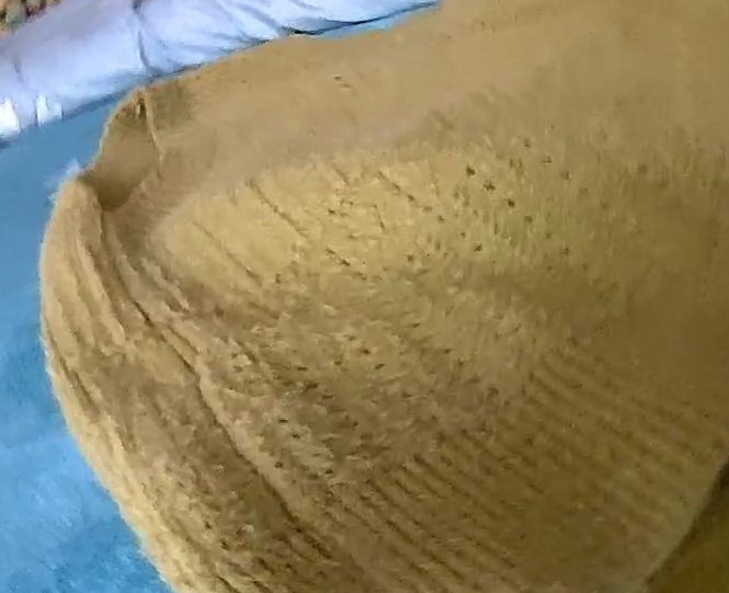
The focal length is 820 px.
I'd like the distance from the camera to pixel 306,298. Report lengths in m. Format: JSON

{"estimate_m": 0.280}

Distance from pixel 633,41 to pixel 323,503? Report lengths in m. Format: JSON

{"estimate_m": 0.262}

is pixel 323,503 further away than 0.3 m from cam
Format: JSON

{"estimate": false}

the depth at pixel 458,136? Report lengths in m. Format: JSON

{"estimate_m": 0.294}

Camera distance of pixel 422,452? Report lengths in m. Format: JSON

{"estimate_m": 0.195}

What's the camera depth reading for pixel 633,41? Report lengths in m. Format: JSON

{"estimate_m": 0.344}

What's farther from the viewpoint: pixel 7,464 or pixel 315,548? Format: JSON

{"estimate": "pixel 7,464"}

Pixel 315,548 is how far from pixel 458,136? Report lengths in m. Format: JSON

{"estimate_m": 0.170}

